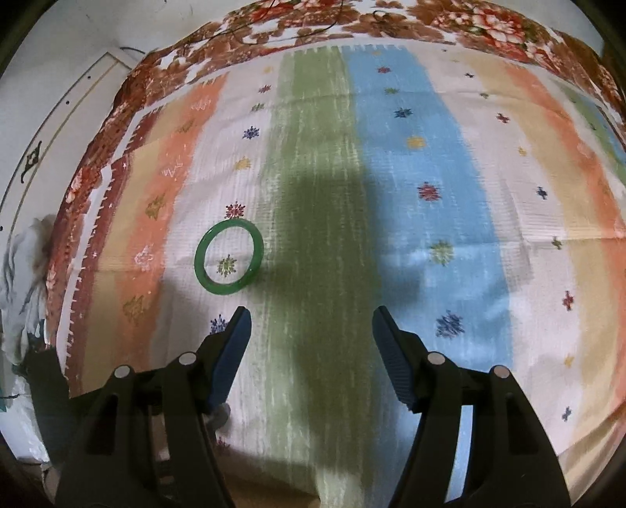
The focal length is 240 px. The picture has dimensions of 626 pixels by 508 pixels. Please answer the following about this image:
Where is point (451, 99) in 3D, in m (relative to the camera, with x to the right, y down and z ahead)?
(0.183, -0.203, 0.230)

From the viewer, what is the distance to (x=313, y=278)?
0.638 feet

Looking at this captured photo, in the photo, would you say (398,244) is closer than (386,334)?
No

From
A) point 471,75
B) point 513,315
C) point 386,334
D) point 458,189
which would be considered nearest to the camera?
point 386,334

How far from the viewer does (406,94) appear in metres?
0.247

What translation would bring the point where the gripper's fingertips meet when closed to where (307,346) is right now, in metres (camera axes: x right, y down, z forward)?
(-0.006, 0.035, 0.047)

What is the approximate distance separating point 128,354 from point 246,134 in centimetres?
31.2

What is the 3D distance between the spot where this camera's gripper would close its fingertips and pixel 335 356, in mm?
59

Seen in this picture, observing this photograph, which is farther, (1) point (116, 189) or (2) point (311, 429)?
(1) point (116, 189)

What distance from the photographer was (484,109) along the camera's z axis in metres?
0.214

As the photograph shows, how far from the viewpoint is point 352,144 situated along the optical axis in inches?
9.20

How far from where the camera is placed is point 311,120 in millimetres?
260

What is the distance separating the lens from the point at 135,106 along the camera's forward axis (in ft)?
1.469

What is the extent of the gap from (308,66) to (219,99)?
0.162 m

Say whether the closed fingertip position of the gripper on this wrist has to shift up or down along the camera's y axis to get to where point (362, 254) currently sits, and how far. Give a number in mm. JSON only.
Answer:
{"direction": "up", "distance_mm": 35}

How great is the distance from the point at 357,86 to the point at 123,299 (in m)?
0.419

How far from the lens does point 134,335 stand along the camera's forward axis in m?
0.211

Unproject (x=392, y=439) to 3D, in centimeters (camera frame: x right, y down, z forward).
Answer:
(6.0, 14.1, 13.4)

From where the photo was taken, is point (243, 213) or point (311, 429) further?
point (243, 213)

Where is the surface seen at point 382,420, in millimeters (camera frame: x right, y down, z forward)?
(52, 126, 142)

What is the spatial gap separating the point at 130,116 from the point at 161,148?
0.331 meters

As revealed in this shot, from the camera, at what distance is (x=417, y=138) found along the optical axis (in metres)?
0.219

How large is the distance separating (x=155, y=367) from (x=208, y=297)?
4.17 inches

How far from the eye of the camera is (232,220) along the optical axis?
0.232 m

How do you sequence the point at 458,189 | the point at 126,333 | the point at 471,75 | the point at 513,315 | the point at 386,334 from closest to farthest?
1. the point at 386,334
2. the point at 513,315
3. the point at 458,189
4. the point at 126,333
5. the point at 471,75

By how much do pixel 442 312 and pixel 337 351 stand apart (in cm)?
8.6

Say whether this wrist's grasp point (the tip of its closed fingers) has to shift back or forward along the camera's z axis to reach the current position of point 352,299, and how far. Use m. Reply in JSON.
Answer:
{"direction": "forward", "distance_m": 0.053}
